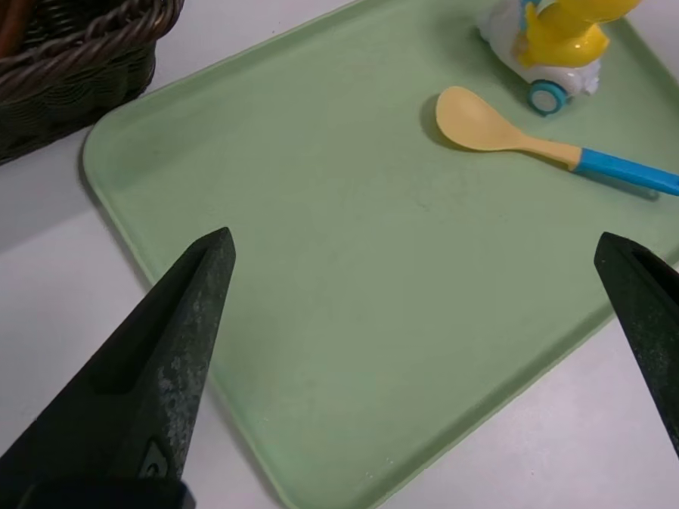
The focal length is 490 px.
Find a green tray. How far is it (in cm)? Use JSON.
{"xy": [417, 293], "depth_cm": 29.7}
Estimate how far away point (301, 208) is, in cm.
30.0
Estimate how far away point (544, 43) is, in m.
0.30
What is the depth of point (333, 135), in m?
0.32
